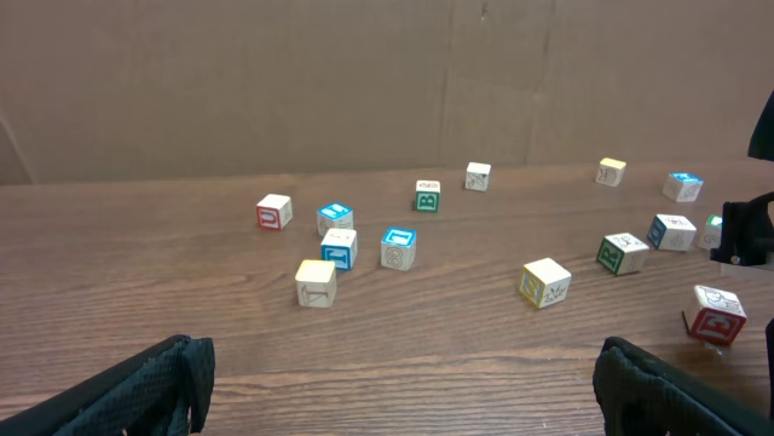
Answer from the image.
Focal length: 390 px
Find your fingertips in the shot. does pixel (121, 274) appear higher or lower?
higher
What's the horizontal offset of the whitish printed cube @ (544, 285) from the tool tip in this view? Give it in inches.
right by 5.3 inches
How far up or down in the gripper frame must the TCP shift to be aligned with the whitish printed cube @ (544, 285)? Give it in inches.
down by 5.0 inches
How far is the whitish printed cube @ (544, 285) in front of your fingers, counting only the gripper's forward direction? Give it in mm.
approximately 209 millimeters
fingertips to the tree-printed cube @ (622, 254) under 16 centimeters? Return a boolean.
false
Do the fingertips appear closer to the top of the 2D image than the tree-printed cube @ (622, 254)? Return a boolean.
false
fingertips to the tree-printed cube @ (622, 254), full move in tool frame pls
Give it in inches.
right by 9.1 inches; down by 5.1 inches; forward by 10.2 inches
